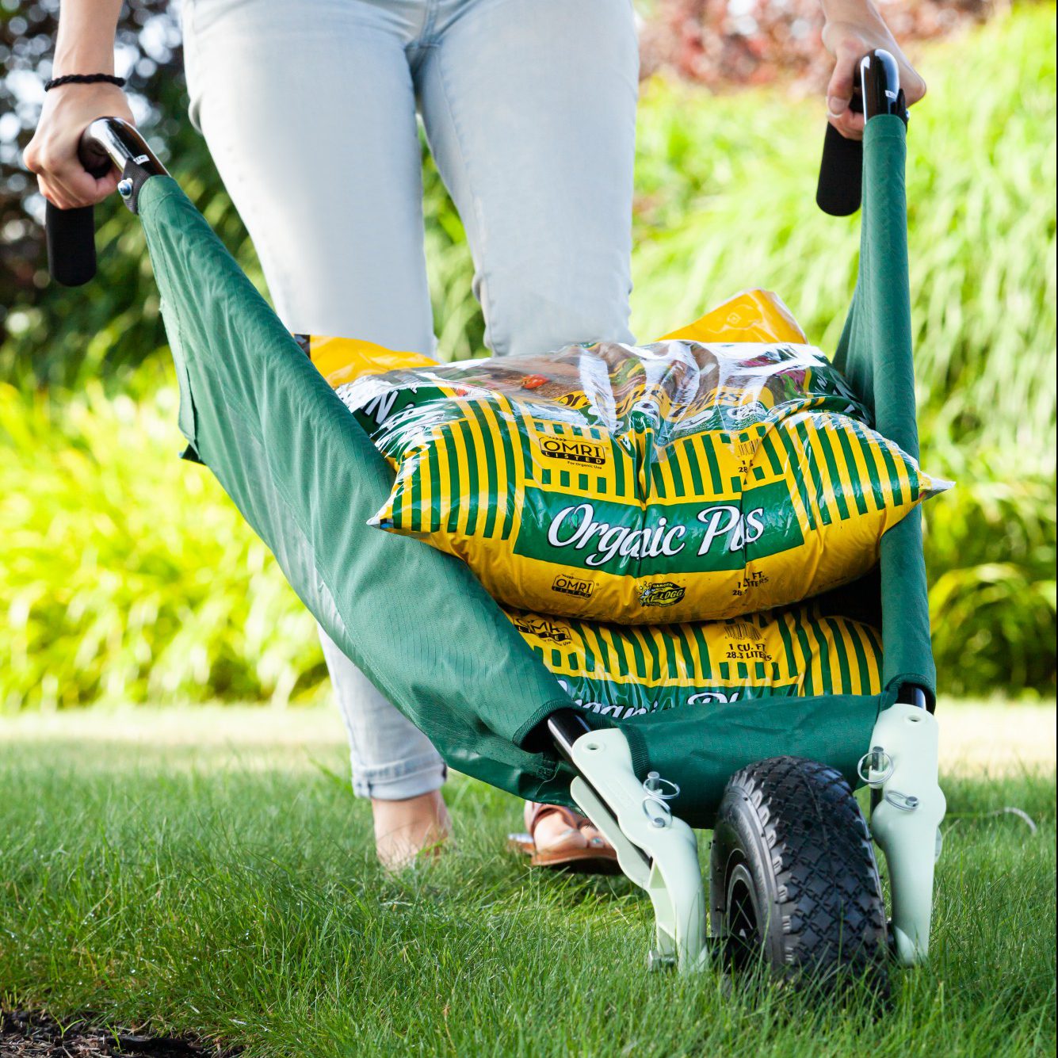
measured depth of the brown sandal at [565, 857]: 5 feet
camera-to-black foam handle grip at [840, 174] distance: 5 feet
straight-line distance the black foam handle grip at [840, 174] to the garden cart at [493, 668]: 2 feet
nearer to lens (the black beaded bracelet at [84, 79] / the bag of potting soil at [637, 467]): the bag of potting soil
sensor-to-garden cart at [493, 668] distance: 4 feet
